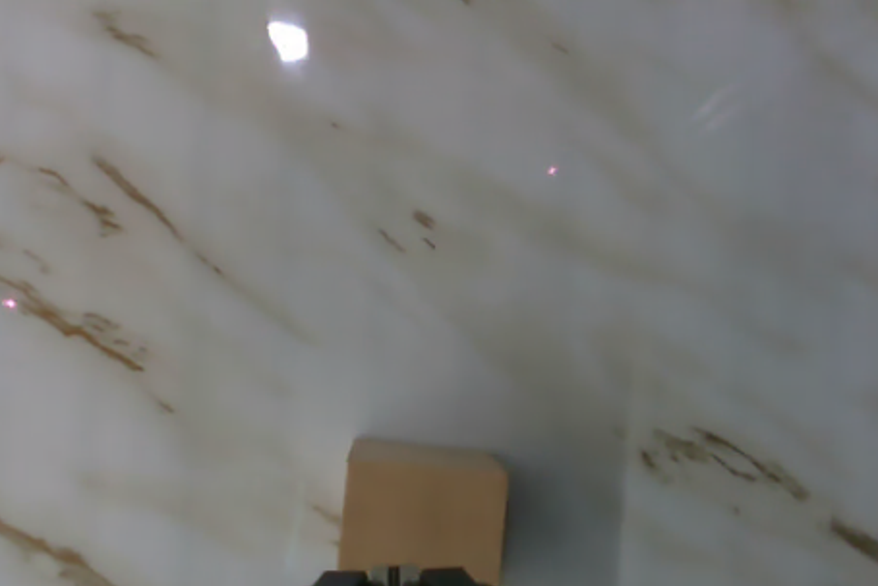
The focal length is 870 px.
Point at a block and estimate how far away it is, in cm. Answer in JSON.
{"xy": [424, 490], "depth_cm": 31.7}
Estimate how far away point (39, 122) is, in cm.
37.3
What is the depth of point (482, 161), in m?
0.379
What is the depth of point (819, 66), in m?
0.385
